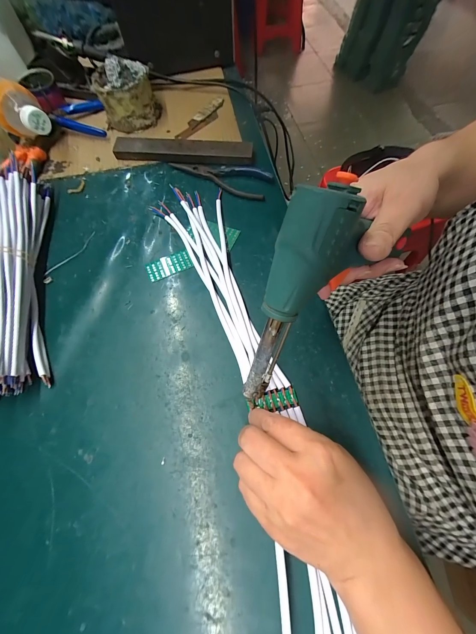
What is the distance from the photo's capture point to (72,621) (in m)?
0.202

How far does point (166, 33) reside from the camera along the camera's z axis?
1.619 feet

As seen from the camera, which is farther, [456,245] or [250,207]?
[250,207]

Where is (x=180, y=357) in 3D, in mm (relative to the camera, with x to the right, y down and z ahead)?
(-63, 44, 277)

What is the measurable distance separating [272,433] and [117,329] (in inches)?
8.18

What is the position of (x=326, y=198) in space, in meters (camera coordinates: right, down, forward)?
(0.049, -0.065, 0.139)

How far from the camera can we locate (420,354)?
0.756 feet

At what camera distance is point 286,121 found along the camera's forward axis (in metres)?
1.597

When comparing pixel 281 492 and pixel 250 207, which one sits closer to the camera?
pixel 281 492

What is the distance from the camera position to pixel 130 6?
18.28 inches

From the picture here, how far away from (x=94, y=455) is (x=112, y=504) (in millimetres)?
46

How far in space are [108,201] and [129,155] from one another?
0.278 feet

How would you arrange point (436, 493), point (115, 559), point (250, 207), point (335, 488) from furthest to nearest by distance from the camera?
point (250, 207) > point (436, 493) > point (115, 559) > point (335, 488)

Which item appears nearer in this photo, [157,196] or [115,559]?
[115,559]

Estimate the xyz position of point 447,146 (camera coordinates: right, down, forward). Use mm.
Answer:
(179, -146, 217)

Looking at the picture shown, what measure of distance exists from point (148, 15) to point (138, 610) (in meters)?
0.835

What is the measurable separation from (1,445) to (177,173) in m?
0.400

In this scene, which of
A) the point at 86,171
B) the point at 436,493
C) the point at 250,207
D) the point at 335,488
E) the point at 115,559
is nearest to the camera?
the point at 335,488

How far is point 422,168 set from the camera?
19.1 centimetres

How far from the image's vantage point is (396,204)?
0.173 metres

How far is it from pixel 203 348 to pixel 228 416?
0.076 metres

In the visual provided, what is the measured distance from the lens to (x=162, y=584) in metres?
0.208

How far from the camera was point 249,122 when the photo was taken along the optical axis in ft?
1.392
